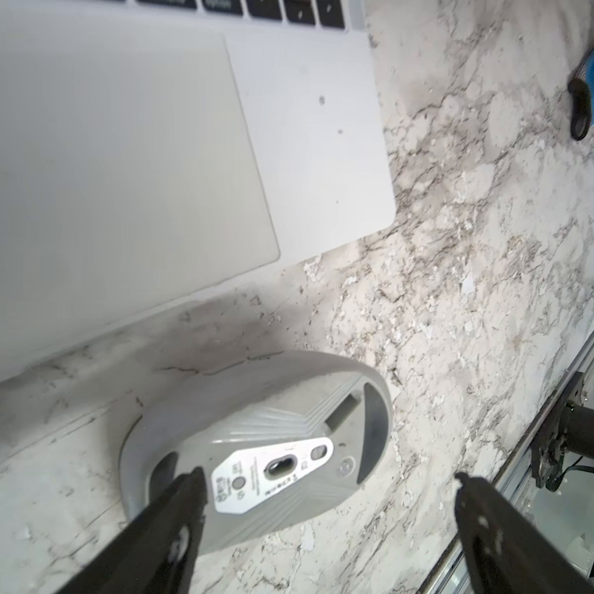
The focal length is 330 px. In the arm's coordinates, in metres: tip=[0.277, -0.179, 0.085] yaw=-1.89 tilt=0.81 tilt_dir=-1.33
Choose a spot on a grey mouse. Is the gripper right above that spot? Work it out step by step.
Grey mouse: at (260, 452)
Going straight down, the gripper lands at: (276, 452)
Error right in the picture ≈ -0.006 m
Error up in the picture ≈ 0.001 m
Picture right, in the arm's axes = (cos(yaw), sin(yaw)) = (cos(-1.89), sin(-1.89)) = (-0.314, -0.949)
Picture up, in the arm's axes = (-sin(yaw), cos(yaw)) = (0.949, -0.314)
Move = error right × picture right + error up × picture up = -0.006 × (-0.314, -0.949) + 0.001 × (0.949, -0.314) = (0.003, 0.005) m
Target = tip + move = (0.277, -0.179) + (0.003, 0.005) = (0.280, -0.174) m
Distance to move = √(0.003² + 0.005²) = 0.006 m
Lined up (within 0.02 m)? 0.006 < 0.02, so yes
